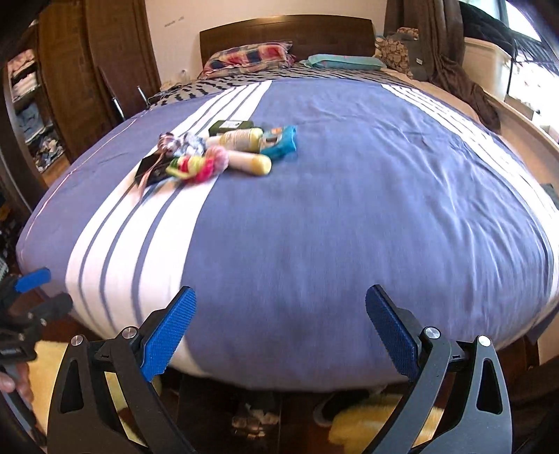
Prompt: Tell me: the pale yellow tube at 250,162 or the dark green box at 230,126, which is nearer the camera?
Response: the pale yellow tube

Prompt: Tell me: the teal packet at 281,141 or pixel 397,376, which is nearer the camera?
Response: pixel 397,376

Prompt: Tell me: pixel 255,134 or the teal pillow at 342,60, which is nearer the camera?
Response: pixel 255,134

Prompt: Tell me: the blue-and-white striped bedspread at 349,209 or the plaid pillow at 248,56, which is nearer the camera?
Response: the blue-and-white striped bedspread

Prompt: Tell me: pixel 180,299 or pixel 317,340, which is nearer the camera?
Response: pixel 180,299

Prompt: Tell me: pixel 377,62 or pixel 253,178, which is nearer the camera?
Response: pixel 253,178

Prompt: pixel 182,92 further than 0.6m from cam
(yes/no)
Response: yes

